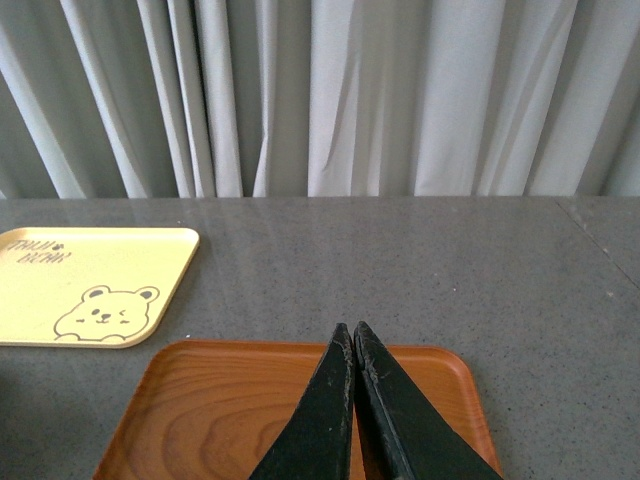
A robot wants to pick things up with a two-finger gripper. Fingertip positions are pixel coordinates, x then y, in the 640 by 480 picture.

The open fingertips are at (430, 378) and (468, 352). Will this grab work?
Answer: Yes

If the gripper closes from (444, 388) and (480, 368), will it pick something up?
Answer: Yes

